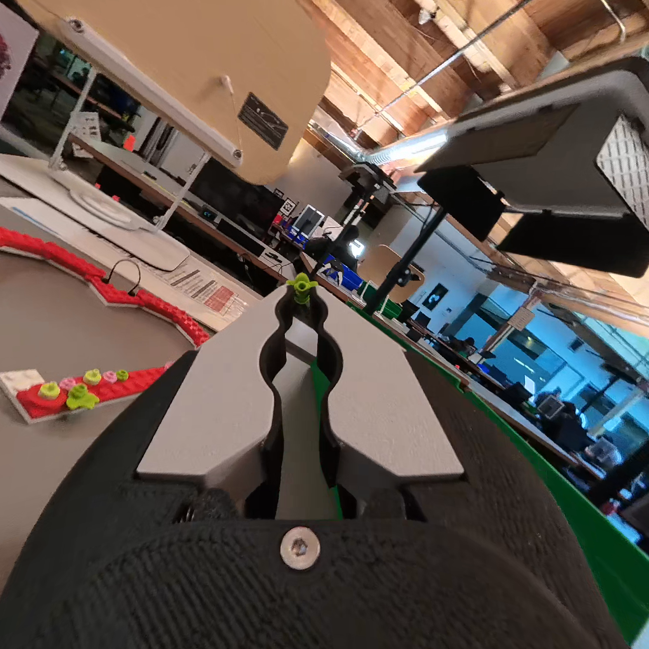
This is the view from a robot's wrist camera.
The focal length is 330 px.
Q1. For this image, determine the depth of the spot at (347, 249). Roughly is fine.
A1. 142 inches

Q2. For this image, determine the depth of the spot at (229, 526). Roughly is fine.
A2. 2 inches

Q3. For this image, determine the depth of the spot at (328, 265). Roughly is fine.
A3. 74 inches

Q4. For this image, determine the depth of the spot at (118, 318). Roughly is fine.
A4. 10 inches

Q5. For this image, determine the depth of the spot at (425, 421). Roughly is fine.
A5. 3 inches

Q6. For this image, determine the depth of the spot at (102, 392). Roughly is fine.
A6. 7 inches

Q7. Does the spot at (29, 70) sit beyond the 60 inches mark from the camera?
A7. yes

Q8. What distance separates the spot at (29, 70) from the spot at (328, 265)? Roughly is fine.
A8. 138 inches

